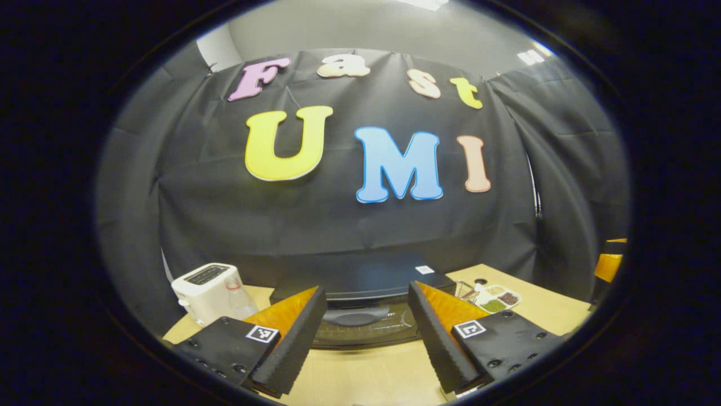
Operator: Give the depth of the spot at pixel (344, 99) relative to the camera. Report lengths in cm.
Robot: 64.0 centimeters.
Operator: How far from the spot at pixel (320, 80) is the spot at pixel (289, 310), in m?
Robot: 0.950 meters.
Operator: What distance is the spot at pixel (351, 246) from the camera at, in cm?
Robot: 66.6 centimeters.
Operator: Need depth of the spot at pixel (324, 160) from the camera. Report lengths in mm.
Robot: 628 millimeters.
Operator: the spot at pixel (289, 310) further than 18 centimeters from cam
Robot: No.
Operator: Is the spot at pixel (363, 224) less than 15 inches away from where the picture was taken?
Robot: No.
